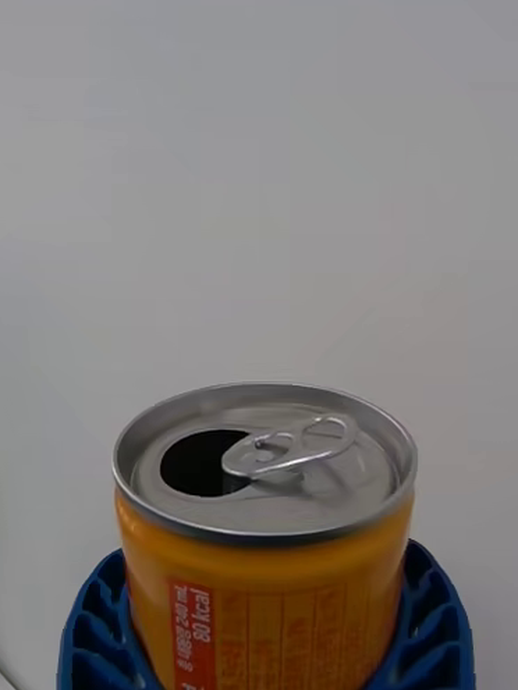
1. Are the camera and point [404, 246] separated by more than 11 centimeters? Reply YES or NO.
YES
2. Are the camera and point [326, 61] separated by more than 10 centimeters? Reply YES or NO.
YES
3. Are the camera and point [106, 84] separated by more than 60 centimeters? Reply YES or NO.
NO
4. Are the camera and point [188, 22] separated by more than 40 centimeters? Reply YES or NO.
NO
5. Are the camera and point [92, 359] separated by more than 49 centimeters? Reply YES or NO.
NO
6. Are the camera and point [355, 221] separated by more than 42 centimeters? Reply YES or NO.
NO
